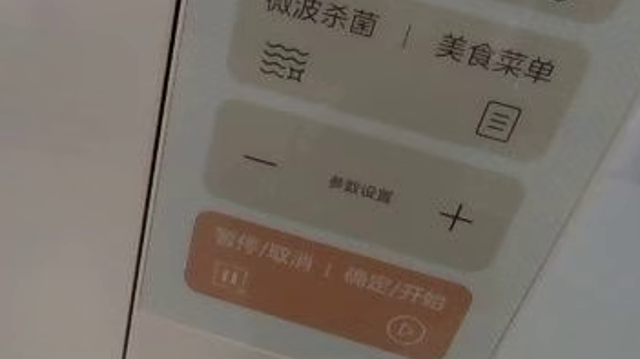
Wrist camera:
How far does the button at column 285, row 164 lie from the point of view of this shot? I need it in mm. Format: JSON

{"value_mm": 138}

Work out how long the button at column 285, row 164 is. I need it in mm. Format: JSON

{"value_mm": 58}

